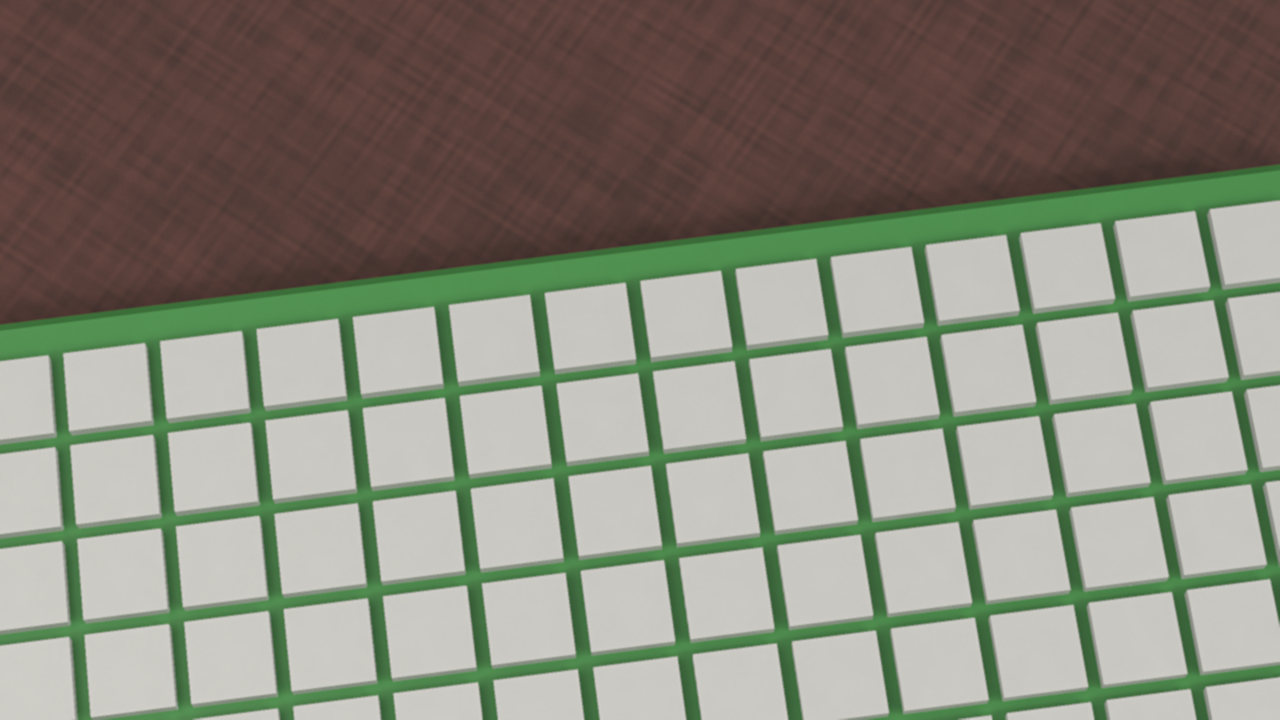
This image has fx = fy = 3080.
Q1. Guess how far the point at (1021,359) is from the lens.
A1. 60.2cm

Q2. Please tell me the depth of the point at (655,43) as seen from the camera.
A2. 64.6cm

Q3. What's the camera's distance to the point at (495,680)?
A3. 58.2cm

Q4. Can you tell how far the point at (443,82) is from the camera?
A4. 64.3cm

Q5. What is the true 3D distance from the point at (495,680) to the point at (468,550)?
A5. 2.7cm

Q6. depth from camera for the point at (1008,695)
A6. 58.1cm

Q7. Please compute the straight-line distance between the point at (1021,359) and the point at (1008,695).
A7. 6.7cm

